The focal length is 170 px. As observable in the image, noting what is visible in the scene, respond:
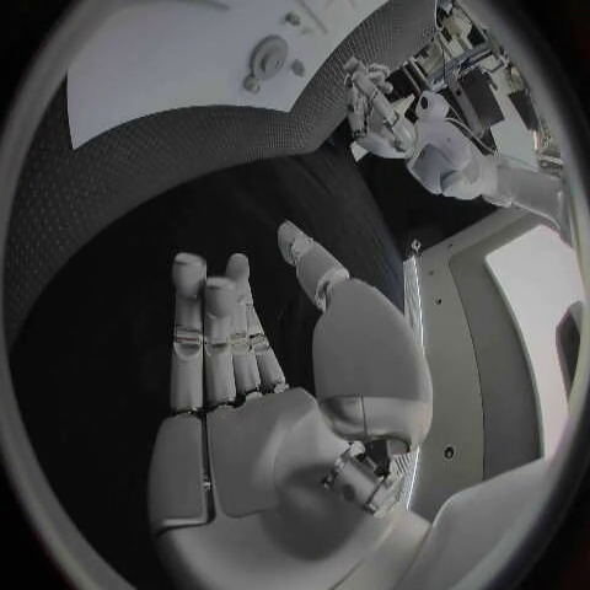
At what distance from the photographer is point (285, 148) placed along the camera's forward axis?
1.519ft

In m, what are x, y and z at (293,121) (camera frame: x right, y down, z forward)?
(0.007, -0.366, 0.345)

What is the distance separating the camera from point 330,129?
1.814ft

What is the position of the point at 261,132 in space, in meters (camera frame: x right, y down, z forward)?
(-0.066, -0.293, 0.302)

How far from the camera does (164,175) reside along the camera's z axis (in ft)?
0.628

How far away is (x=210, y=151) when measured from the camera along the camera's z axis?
241mm

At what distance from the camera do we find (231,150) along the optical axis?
286 mm

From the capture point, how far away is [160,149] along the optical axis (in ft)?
0.492

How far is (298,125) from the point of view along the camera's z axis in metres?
0.383

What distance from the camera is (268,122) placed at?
0.288 meters

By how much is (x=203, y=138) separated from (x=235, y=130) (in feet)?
0.236

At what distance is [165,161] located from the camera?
173 millimetres

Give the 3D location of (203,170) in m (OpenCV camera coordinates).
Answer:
(-0.173, -0.198, 0.267)
